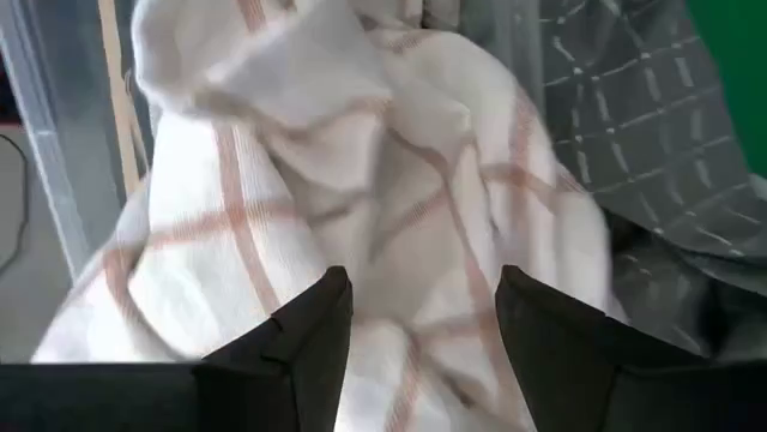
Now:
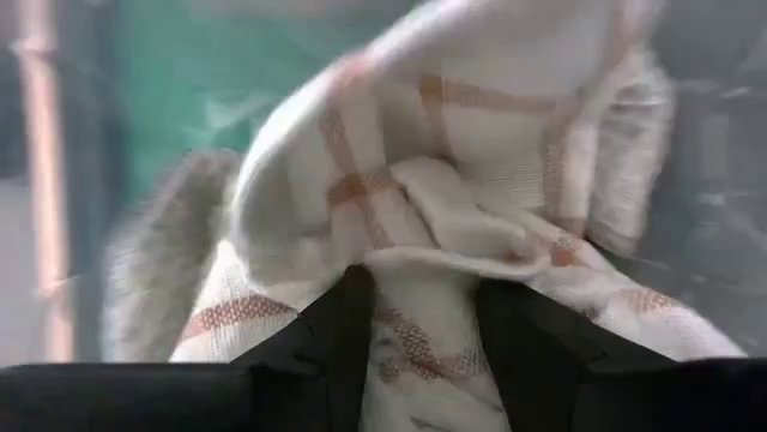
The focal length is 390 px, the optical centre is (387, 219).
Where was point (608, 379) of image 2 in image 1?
on the gripper
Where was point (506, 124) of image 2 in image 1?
out of view
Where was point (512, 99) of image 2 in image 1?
out of view
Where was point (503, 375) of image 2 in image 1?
on the gripper
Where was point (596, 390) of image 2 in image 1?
on the gripper
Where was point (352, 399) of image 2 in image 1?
on the gripper
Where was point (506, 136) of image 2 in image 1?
out of view
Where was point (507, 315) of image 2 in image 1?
on the gripper
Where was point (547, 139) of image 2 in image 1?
out of view
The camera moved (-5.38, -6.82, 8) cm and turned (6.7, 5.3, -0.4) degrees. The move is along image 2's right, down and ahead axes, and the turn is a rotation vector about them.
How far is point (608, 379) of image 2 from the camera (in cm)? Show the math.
Match in image 1: it moves with the camera, so can't triangulate
Depth ≈ 5.2 cm
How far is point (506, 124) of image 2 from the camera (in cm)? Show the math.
Match in image 1: out of view, so can't triangulate
Depth ≈ 10.7 cm
